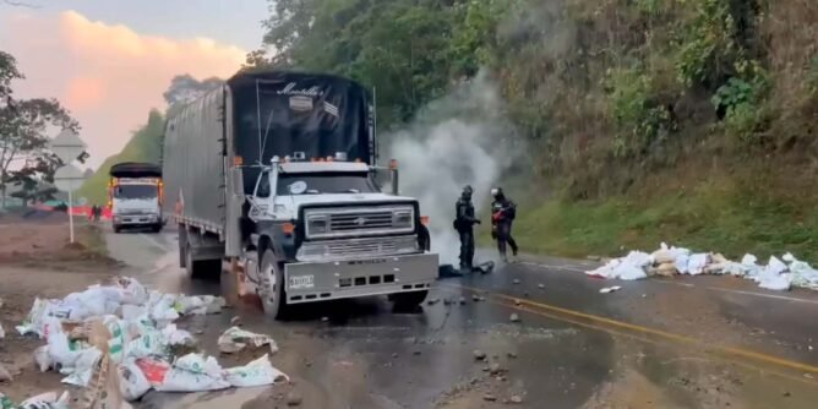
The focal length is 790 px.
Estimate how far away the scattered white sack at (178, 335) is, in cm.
888.3
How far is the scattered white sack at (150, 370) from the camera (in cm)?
732.2
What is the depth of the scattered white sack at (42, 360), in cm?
793.0
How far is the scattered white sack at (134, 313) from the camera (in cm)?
1039.5
